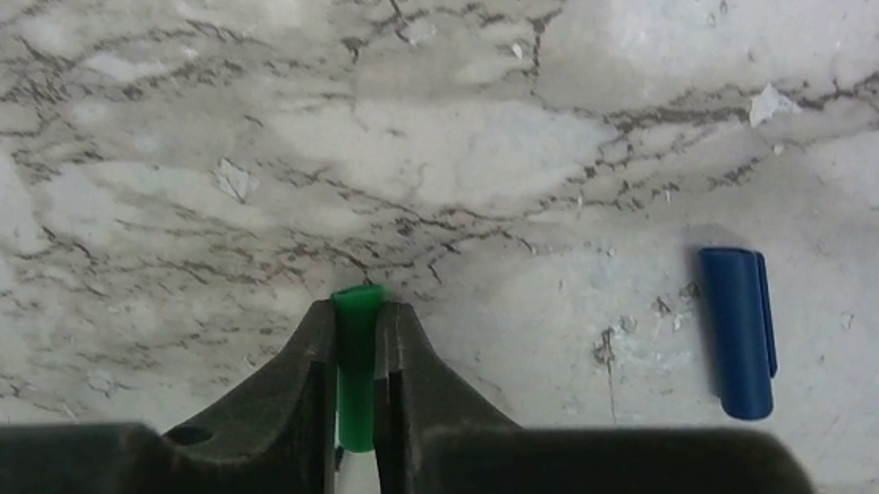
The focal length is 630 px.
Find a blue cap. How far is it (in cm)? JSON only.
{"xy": [734, 277], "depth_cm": 13.6}
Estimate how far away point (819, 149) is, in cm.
13.6
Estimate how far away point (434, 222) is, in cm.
14.9
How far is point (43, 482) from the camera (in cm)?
3.2
